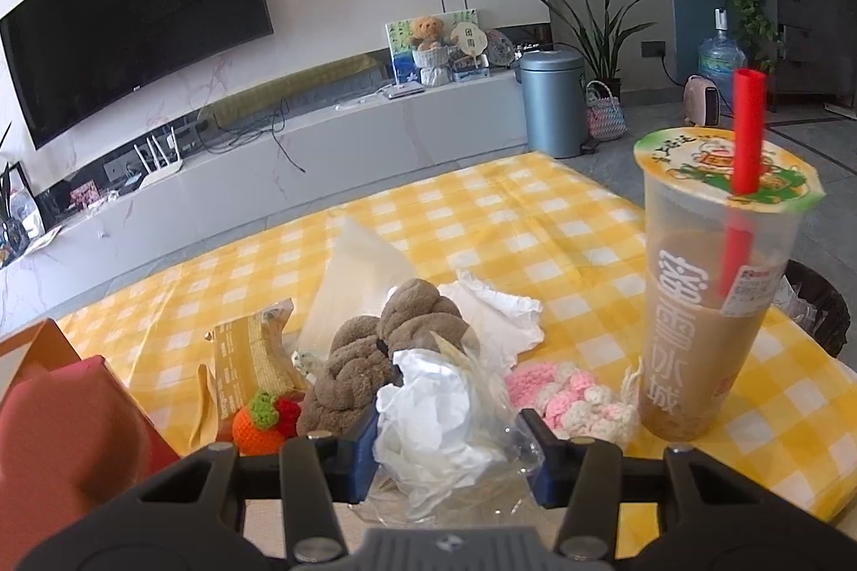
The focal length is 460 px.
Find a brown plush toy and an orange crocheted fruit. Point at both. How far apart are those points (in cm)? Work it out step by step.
Brown plush toy: pixel (356, 368), depth ~ 24.7 cm
Orange crocheted fruit: pixel (252, 439), depth ~ 25.5 cm
Gap across the image ~ 8.5 cm
Depth gap = 25.5 - 24.7 = 0.8 cm
Total distance = sqrt(gap across the image**2 + depth gap**2) = sqrt(8.5**2 + 0.8**2) = 8.5 cm
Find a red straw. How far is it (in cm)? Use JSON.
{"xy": [748, 84], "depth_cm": 11.0}
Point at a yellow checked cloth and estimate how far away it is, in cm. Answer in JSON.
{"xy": [535, 229], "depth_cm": 43.5}
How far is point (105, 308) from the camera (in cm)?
48.3
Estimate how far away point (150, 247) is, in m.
1.45
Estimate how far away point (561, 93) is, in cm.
136.1
